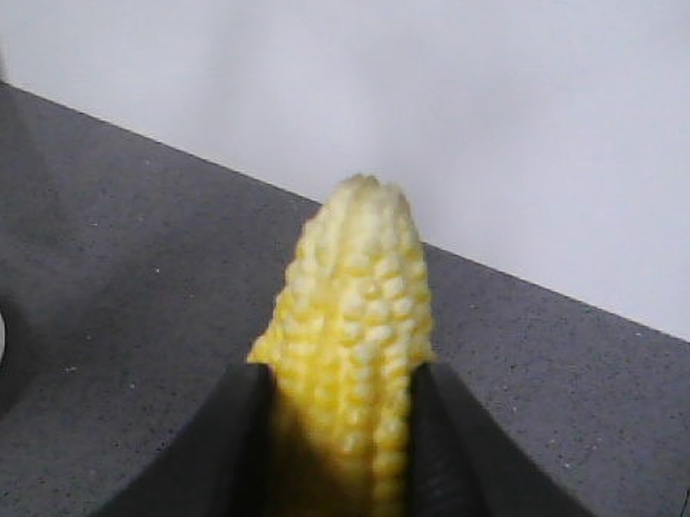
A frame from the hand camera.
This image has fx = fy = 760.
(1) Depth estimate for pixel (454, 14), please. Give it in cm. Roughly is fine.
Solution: 58 cm
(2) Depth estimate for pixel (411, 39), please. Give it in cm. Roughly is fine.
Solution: 61 cm
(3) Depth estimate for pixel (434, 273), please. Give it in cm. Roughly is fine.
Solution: 69 cm
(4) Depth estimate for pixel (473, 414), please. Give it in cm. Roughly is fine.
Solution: 10 cm
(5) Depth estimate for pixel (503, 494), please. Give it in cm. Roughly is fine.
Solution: 8 cm
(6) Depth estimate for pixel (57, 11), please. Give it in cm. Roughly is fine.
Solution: 82 cm
